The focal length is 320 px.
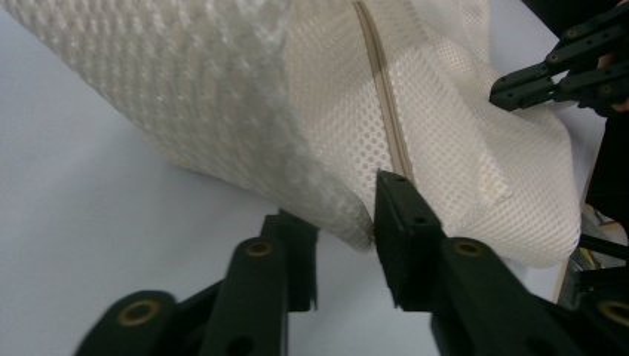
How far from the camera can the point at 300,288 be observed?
0.078 meters

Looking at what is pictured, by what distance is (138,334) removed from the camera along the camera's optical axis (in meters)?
0.052

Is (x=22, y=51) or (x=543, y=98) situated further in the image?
(x=543, y=98)

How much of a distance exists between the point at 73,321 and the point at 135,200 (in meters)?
0.049

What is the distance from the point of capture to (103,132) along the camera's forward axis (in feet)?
0.472

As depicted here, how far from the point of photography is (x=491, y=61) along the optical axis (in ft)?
1.001

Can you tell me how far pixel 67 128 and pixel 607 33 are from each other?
33.5cm

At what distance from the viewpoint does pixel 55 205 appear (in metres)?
0.127

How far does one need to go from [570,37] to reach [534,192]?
0.441ft

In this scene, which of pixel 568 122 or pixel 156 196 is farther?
pixel 568 122

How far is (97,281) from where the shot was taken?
0.404ft

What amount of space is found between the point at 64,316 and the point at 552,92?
311mm

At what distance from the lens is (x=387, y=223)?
0.086 meters

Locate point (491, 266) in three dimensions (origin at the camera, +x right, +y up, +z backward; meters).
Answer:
(0.036, -0.018, -0.065)

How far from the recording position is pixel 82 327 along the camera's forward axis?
116 millimetres

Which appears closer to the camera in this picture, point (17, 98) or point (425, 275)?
point (425, 275)

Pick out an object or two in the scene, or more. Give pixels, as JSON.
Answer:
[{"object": "zip", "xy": [386, 111]}]

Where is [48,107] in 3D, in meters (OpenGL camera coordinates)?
(-0.116, 0.031, -0.139)
